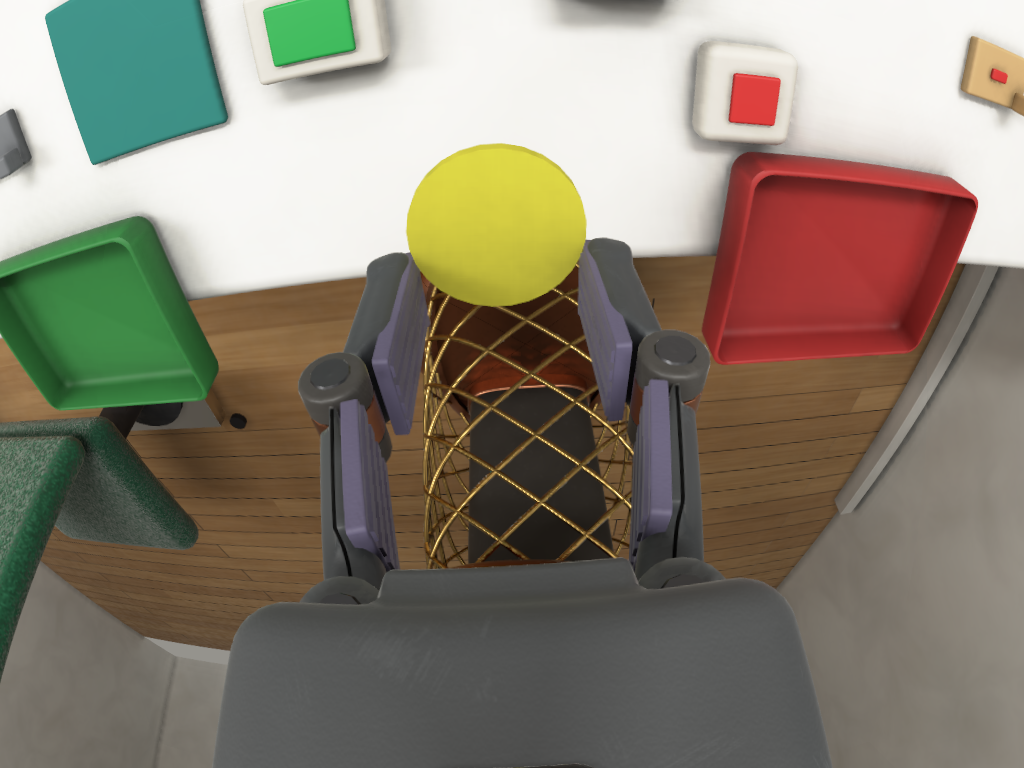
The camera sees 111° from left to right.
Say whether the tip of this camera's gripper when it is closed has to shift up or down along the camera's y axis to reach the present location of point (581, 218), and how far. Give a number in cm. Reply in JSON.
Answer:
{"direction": "up", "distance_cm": 2.3}

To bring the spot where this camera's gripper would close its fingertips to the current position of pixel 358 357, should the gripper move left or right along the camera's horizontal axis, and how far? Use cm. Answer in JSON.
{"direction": "left", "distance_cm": 2.9}

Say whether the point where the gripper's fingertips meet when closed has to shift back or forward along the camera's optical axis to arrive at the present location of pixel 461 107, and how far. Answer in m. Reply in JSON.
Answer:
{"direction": "forward", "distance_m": 0.075}

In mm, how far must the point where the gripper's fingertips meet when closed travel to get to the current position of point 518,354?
1073

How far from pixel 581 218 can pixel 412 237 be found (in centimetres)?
4.3

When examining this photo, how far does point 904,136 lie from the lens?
0.686 feet

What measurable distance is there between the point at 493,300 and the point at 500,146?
0.044 metres

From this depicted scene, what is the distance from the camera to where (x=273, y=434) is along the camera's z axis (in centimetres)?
168.2

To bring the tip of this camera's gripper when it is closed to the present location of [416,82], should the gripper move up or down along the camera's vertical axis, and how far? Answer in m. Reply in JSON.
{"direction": "up", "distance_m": 0.111}

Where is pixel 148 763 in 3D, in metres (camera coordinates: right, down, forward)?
(-3.358, 3.506, 3.162)

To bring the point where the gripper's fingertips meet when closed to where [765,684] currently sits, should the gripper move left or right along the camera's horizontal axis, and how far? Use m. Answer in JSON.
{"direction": "right", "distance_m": 0.029}

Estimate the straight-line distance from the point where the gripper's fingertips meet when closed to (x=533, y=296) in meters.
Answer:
0.014

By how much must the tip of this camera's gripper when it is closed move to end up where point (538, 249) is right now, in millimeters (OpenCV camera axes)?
(9, -16, -1)

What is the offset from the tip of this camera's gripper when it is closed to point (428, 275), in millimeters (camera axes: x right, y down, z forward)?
(-20, -10, 3)

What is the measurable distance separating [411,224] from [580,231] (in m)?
0.043

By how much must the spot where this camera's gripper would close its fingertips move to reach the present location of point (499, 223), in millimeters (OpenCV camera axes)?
(-1, -21, -7)

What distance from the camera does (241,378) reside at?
1493 millimetres

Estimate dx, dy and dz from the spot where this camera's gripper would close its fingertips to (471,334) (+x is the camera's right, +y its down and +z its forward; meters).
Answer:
(-0.087, -0.090, 1.025)

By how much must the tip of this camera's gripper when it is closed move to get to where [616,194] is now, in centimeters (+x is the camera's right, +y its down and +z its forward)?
(5.3, -7.3, 10.7)

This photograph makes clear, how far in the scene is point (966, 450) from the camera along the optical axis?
1.376m
